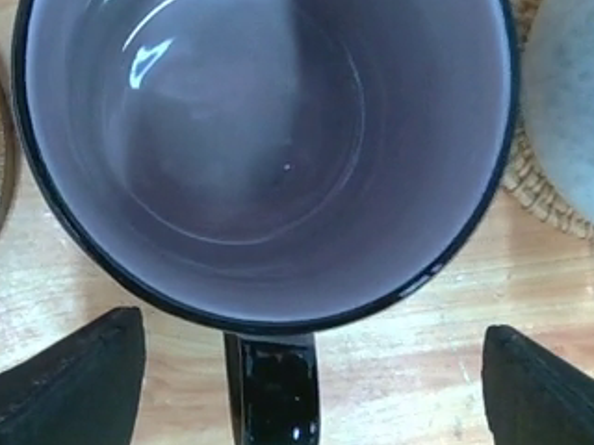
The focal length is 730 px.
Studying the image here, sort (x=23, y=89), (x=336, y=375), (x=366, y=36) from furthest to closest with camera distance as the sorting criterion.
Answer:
1. (x=336, y=375)
2. (x=366, y=36)
3. (x=23, y=89)

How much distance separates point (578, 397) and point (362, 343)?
0.13 meters

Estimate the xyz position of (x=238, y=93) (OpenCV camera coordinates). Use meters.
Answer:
(-0.015, -0.033, 0.189)

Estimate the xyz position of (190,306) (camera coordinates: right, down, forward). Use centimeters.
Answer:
(-1.8, 1.4, 12.4)

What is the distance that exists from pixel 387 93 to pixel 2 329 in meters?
0.13

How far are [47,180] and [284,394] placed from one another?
0.06m

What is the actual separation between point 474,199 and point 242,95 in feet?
0.26

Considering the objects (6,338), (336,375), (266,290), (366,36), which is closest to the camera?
(266,290)

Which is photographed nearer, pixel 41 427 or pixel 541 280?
pixel 41 427

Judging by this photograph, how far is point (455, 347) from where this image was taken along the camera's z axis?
236 millimetres

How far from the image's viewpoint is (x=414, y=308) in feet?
0.76

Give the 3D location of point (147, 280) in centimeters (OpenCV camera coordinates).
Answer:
(-2.5, 1.0, 12.3)

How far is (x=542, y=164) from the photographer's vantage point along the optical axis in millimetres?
206

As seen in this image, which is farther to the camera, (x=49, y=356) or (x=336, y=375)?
(x=336, y=375)

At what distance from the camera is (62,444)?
0.342 feet

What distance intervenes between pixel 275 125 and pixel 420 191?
5.5 centimetres

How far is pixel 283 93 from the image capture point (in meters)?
0.19

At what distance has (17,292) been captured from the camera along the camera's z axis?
0.21 m

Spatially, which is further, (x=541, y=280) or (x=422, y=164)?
(x=541, y=280)

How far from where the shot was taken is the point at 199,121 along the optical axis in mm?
189

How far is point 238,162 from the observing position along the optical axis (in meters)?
0.19

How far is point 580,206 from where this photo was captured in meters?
0.20

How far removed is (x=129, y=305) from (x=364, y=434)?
8.6 cm
